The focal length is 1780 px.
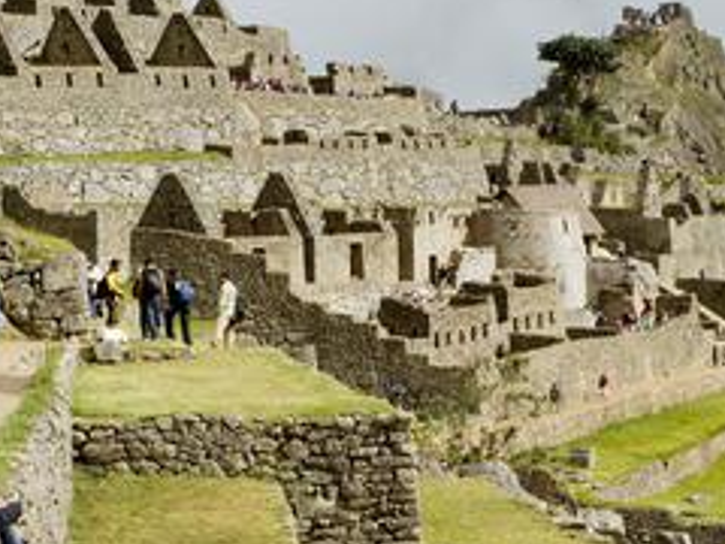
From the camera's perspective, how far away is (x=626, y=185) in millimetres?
60233

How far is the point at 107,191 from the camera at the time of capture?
3239cm

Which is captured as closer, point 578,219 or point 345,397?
point 345,397

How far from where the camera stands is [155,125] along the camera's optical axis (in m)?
36.3

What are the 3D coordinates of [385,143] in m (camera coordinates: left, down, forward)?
(-0.54, -3.05, 42.41)

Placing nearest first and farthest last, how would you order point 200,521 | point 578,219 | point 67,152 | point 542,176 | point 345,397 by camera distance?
point 200,521, point 345,397, point 67,152, point 578,219, point 542,176

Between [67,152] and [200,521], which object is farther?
[67,152]

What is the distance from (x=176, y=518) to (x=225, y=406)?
1.96m

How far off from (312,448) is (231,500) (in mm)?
831

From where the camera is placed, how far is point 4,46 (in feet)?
117

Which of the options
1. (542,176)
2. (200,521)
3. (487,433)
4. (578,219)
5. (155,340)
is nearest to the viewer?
(200,521)

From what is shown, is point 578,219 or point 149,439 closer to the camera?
point 149,439

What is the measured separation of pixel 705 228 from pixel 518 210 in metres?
12.6

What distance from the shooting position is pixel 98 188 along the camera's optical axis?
32.3m

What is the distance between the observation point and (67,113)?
3455 centimetres

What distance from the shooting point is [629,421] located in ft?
109

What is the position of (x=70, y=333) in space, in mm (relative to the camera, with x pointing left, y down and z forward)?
(3137, 667, 19806)

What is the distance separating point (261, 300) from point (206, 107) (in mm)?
12204

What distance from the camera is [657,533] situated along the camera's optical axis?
2460cm

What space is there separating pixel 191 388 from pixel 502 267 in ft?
74.5

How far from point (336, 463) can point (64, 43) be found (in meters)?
26.7

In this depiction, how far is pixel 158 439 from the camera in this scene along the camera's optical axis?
42.8 feet

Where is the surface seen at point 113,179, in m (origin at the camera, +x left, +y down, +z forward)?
(4.46, -1.67, 32.77)
